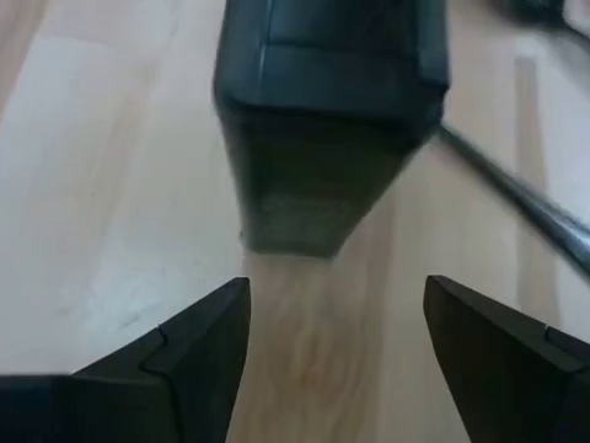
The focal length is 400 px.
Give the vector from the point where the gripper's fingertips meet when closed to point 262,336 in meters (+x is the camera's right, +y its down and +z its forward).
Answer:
(-0.023, 0.014, 0.011)

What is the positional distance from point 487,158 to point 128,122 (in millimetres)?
127

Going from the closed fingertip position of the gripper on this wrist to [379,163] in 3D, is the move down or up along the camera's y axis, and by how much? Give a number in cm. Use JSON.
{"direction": "up", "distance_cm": 2.9}

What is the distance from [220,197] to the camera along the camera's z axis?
0.131m

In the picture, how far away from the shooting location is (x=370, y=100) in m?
0.051

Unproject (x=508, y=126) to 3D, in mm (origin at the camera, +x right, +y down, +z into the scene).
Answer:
(80, -36, 146)

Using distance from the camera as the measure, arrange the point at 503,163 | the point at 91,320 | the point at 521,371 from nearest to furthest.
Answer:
the point at 521,371
the point at 91,320
the point at 503,163

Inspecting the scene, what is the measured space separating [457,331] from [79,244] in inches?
4.35

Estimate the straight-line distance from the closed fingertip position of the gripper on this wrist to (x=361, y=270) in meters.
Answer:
0.021

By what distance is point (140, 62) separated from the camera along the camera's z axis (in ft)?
0.471

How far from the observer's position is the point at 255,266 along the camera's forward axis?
12.5cm

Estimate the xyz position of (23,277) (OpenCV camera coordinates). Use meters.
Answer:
(-0.081, 0.017, 0.120)

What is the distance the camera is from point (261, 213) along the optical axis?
0.088 m

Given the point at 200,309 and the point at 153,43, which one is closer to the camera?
the point at 200,309

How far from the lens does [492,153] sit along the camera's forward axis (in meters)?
0.142

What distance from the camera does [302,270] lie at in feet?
0.414

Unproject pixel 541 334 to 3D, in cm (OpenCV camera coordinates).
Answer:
(4.5, 2.0, 7.0)

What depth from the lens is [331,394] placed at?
4.58 inches

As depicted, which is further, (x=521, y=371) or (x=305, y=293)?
(x=305, y=293)

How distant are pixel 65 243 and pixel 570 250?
0.166 m

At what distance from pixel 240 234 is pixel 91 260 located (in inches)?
1.80

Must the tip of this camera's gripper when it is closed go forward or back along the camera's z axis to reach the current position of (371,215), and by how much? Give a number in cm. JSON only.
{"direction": "forward", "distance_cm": 2.4}

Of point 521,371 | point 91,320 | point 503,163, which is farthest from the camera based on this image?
point 503,163

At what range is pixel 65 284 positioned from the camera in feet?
0.395

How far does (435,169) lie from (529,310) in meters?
0.056

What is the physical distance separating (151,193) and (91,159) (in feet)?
0.077

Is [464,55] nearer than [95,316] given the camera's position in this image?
No
